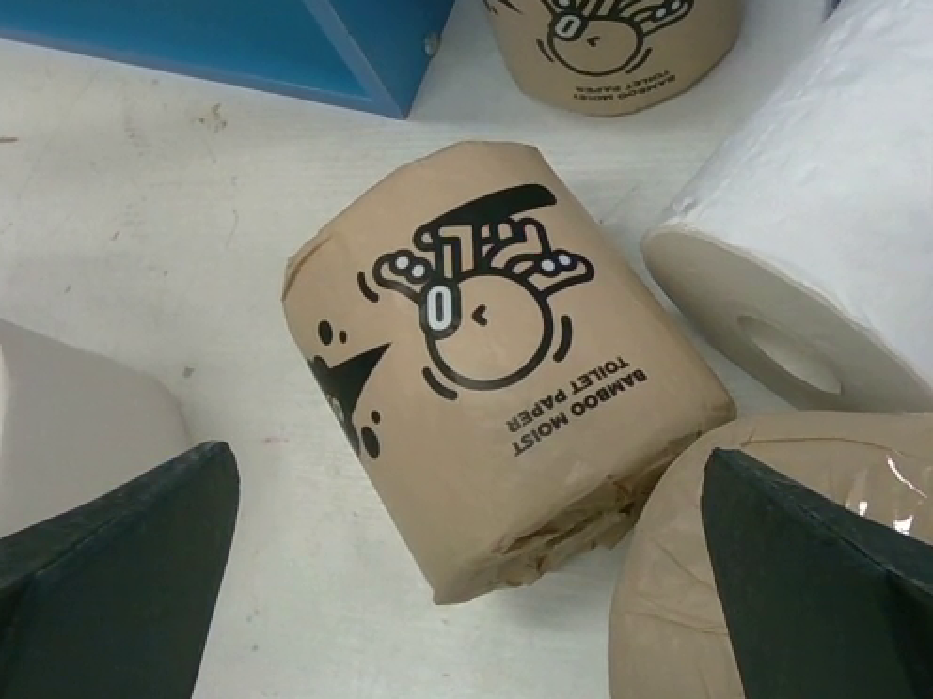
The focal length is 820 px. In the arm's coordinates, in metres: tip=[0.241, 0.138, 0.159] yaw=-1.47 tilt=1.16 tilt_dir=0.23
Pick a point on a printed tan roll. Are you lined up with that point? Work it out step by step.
Printed tan roll: pixel (520, 384)
Where the gripper would land if lowered straight down: (537, 495)
Gap right in the picture ≈ -0.004 m
Gap up in the picture ≈ 0.029 m
Picture right, in the arm's axes = (cos(yaw), sin(yaw)) = (cos(-1.47), sin(-1.47)) = (0.101, -0.995)
Picture up, in the arm's axes = (-sin(yaw), cos(yaw)) = (0.995, 0.101)
Move = gap right × picture right + gap up × picture up = -0.004 × (0.101, -0.995) + 0.029 × (0.995, 0.101) = (0.028, 0.007) m
New position = tip + move = (0.241, 0.138) + (0.028, 0.007) = (0.269, 0.145) m
Distance to move = √(0.028² + 0.007²) = 0.029 m
Lined up (within 0.02 m)? 0.029 ≥ 0.02, so no
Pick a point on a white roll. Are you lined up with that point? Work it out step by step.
White roll: pixel (907, 228)
Where the gripper would land if lowered straight down: (537, 495)
Gap right in the picture ≈ 0.092 m
Gap up in the picture ≈ 0.058 m
Picture right, in the arm's axes = (cos(yaw), sin(yaw)) = (cos(-1.47), sin(-1.47)) = (0.101, -0.995)
Picture up, in the arm's axes = (-sin(yaw), cos(yaw)) = (0.995, 0.101)
Move = gap right × picture right + gap up × picture up = 0.092 × (0.101, -0.995) + 0.058 × (0.995, 0.101) = (0.067, -0.086) m
New position = tip + move = (0.241, 0.138) + (0.067, -0.086) = (0.308, 0.052) m
Distance to move = √(0.067² + (-0.086)²) = 0.109 m
Lined up (within 0.02 m)? 0.109 ≥ 0.02, so no
